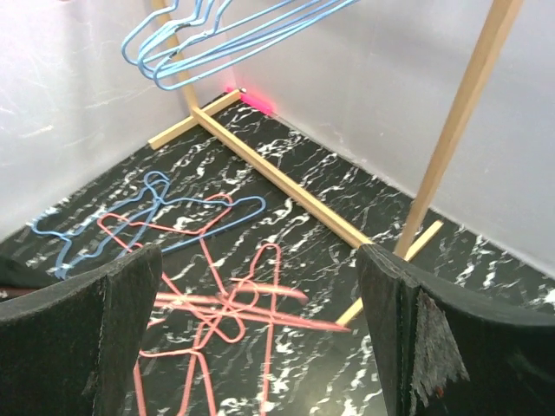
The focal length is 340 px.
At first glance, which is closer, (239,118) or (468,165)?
(468,165)

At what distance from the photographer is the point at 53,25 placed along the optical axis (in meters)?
0.590

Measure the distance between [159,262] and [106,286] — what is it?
0.163ft

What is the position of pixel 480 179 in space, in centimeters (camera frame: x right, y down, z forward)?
(33.6, -5.2, 56.0)

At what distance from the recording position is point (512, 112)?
464mm

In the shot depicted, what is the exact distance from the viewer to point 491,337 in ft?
0.202

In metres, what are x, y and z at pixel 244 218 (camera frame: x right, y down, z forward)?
(-0.066, 0.015, 0.678)

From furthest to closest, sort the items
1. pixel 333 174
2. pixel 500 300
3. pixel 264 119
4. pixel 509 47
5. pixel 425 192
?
pixel 264 119 → pixel 333 174 → pixel 500 300 → pixel 509 47 → pixel 425 192

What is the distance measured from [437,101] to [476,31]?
4.56 inches

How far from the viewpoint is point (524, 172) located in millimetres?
502

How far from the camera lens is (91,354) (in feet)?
0.291

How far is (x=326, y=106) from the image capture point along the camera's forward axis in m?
0.728

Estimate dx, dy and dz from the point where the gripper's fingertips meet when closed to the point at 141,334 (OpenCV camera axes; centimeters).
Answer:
(-4.2, 2.9, -2.4)

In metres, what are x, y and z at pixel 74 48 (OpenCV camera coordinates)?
(-0.382, -0.304, 0.631)

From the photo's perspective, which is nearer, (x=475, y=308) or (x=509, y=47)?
(x=475, y=308)

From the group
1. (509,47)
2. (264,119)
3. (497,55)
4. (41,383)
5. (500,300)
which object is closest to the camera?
(41,383)

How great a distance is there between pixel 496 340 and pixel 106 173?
2.804ft

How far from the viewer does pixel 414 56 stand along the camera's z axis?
1.706ft

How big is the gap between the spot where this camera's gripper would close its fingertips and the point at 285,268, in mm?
471

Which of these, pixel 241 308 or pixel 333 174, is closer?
pixel 241 308

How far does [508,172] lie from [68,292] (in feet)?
1.965

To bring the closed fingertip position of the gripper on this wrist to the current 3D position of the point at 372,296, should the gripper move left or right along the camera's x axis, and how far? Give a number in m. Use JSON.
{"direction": "right", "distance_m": 0.044}

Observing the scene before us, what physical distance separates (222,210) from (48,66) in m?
0.414

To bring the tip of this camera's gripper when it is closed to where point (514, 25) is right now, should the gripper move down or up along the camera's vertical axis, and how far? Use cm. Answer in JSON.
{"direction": "up", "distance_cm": 24.0}

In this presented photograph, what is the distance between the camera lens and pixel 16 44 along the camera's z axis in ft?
1.875

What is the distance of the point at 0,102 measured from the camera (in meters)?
0.602

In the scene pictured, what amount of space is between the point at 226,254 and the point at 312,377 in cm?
26.0
